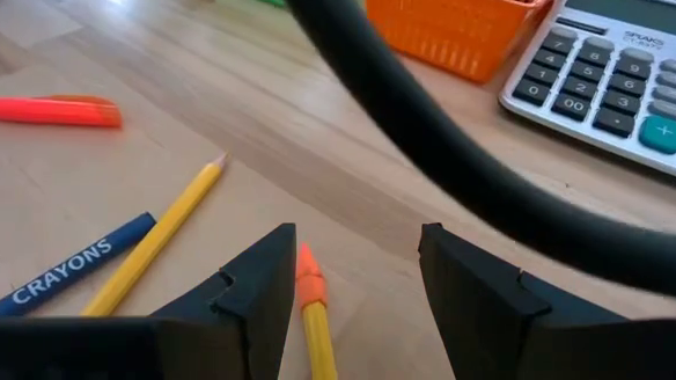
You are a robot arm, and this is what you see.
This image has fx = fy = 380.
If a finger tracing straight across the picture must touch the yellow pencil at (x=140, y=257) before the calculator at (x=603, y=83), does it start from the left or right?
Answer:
left
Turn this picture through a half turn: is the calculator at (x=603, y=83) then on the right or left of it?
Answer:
left
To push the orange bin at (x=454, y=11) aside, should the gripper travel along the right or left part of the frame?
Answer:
right
